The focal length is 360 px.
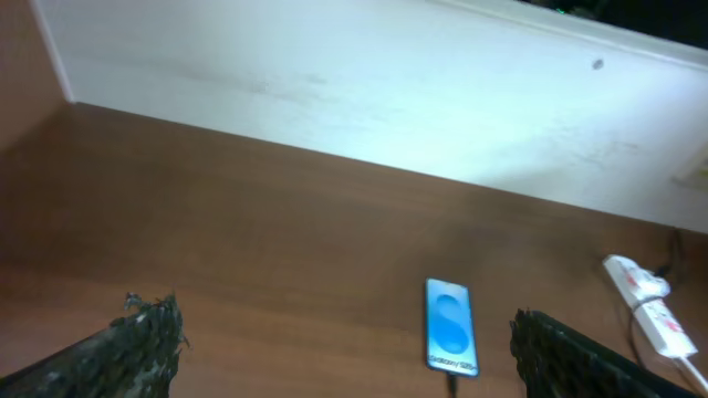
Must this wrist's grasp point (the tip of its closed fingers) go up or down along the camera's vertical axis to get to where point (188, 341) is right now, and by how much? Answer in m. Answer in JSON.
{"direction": "down", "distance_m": 0.150}

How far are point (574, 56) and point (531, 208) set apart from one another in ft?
1.148

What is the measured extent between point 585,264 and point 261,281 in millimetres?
666

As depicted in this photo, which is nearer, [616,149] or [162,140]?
[162,140]

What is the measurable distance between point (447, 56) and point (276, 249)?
1.579 feet

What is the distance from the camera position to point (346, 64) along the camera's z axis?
2.314 feet

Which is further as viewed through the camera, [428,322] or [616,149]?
[616,149]

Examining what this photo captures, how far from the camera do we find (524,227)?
31.85 inches

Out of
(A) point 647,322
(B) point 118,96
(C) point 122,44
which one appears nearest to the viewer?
(A) point 647,322

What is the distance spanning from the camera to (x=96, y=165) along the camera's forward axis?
0.654 m

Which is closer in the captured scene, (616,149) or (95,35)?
(95,35)

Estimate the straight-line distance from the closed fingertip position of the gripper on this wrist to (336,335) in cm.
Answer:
45.0

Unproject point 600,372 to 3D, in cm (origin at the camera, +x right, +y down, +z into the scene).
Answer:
(4.4, 3.1, 6.4)

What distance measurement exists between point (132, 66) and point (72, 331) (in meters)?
0.528

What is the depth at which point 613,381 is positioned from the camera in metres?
0.061

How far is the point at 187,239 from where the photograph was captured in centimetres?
58.0

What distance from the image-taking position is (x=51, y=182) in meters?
0.601

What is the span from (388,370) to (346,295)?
5.03 inches

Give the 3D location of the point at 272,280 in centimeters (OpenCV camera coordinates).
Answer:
(-12.8, 12.6, 55.9)

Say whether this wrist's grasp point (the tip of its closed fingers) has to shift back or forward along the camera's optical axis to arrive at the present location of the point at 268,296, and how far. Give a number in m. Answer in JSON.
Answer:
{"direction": "forward", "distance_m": 0.441}

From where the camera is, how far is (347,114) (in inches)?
30.60

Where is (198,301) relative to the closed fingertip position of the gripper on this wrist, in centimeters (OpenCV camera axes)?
(-22.0, 11.1, 41.1)

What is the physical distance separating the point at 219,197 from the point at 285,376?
351 mm

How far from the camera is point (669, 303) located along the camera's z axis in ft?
2.374

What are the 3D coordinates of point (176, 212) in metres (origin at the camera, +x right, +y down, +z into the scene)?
(-0.307, 0.023, 0.616)

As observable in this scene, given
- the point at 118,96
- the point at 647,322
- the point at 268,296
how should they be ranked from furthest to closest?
the point at 118,96 → the point at 647,322 → the point at 268,296

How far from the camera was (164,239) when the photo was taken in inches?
22.43
